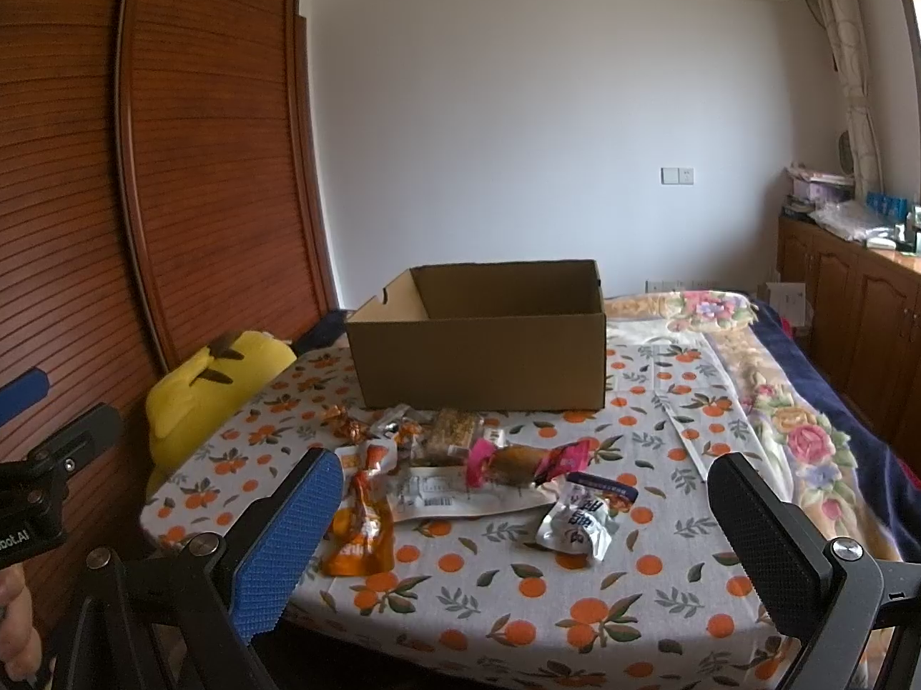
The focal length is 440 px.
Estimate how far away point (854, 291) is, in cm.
137.7
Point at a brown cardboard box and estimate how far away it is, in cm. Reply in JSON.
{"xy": [510, 333], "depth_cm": 46.8}
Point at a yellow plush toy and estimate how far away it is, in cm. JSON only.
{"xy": [201, 395], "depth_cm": 65.6}
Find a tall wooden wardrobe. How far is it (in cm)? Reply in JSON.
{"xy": [161, 188], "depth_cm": 68.2}
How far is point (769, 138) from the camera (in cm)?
188.5
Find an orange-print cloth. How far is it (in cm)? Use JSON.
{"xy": [666, 621], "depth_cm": 24.4}
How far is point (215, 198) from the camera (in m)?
0.867
